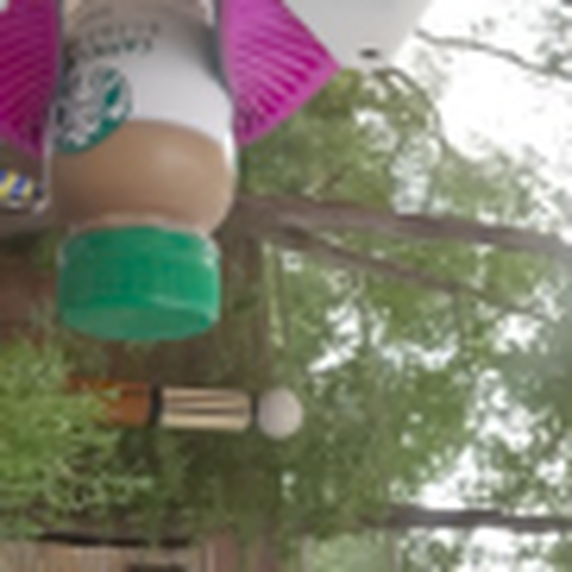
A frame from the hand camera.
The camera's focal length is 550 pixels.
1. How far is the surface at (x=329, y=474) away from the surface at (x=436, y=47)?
3.83 m
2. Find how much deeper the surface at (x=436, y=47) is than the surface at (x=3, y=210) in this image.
1.65 m
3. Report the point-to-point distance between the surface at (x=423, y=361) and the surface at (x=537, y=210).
1.82 m
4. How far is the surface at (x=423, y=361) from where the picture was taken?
3.86 m
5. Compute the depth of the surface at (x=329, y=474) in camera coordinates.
3.13 m
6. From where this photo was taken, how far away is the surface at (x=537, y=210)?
4.41 m
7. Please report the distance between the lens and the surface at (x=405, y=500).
3.49 m
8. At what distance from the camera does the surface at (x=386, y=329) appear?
3.84 m
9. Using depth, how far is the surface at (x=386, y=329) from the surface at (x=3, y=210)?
2.64 m
